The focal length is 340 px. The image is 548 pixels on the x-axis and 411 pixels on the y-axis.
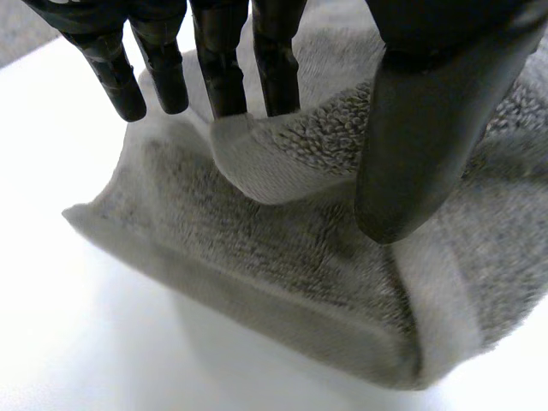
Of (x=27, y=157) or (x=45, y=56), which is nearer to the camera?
(x=27, y=157)

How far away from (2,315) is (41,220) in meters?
0.065

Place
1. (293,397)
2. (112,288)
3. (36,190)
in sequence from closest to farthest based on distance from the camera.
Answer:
1. (293,397)
2. (112,288)
3. (36,190)

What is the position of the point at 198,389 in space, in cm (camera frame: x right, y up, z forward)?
(-2.9, -6.9, 12.7)

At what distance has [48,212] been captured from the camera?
0.221 metres

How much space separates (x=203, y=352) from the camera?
5.27 inches

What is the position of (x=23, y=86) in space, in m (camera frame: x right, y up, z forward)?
(-0.310, 0.150, 0.411)

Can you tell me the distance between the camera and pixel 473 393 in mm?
103

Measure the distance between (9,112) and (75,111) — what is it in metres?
0.115

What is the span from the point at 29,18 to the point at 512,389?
0.685m

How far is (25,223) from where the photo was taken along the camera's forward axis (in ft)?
0.727

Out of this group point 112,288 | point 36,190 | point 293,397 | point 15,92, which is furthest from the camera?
point 15,92

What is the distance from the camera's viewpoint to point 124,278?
16.6cm

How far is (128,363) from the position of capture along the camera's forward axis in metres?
0.140

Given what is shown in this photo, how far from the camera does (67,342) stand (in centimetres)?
15.5

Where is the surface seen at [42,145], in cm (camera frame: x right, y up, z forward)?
(-20.0, 5.4, 28.7)

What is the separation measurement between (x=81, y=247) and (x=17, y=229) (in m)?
0.069

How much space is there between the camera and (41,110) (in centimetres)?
34.1

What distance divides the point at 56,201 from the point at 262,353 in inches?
7.29

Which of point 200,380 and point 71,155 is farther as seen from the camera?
point 71,155

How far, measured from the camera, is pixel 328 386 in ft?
0.379

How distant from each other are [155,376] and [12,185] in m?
0.217

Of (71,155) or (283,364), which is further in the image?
(71,155)
